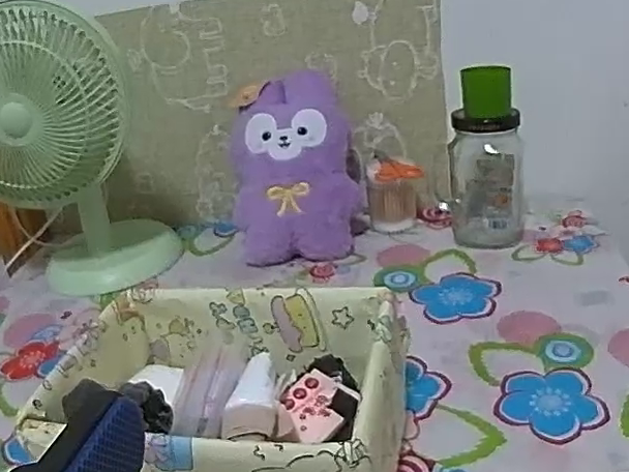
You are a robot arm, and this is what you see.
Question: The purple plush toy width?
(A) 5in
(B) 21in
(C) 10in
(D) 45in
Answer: A

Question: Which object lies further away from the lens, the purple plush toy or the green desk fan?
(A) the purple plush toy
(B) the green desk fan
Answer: A

